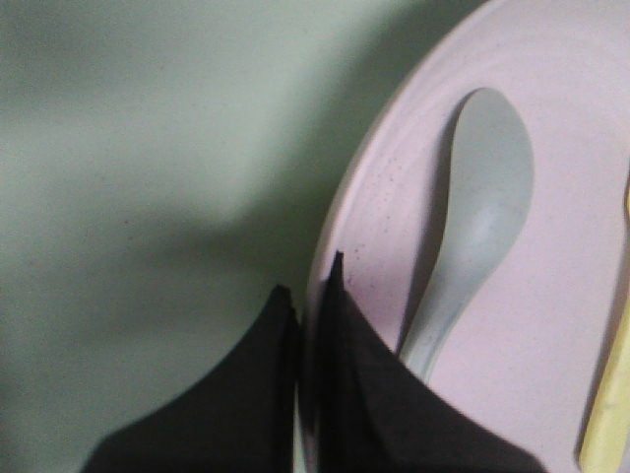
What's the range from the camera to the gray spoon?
16.1 centimetres from the camera.
